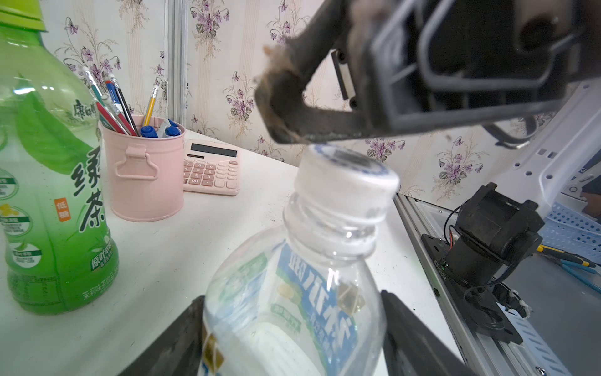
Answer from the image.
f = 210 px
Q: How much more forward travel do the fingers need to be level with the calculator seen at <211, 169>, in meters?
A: 0.334m
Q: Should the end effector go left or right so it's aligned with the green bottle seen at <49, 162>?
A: left
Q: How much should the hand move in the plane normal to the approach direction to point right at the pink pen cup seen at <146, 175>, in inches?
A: left by 7.5in / down by 0.8in
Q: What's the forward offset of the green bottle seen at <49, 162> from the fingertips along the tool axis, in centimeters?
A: 6.3cm
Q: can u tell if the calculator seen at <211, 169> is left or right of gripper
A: left
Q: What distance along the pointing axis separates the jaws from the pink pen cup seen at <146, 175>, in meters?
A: 0.180m
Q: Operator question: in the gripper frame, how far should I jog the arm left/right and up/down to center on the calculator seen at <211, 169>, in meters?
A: left by 0.173m / down by 0.078m
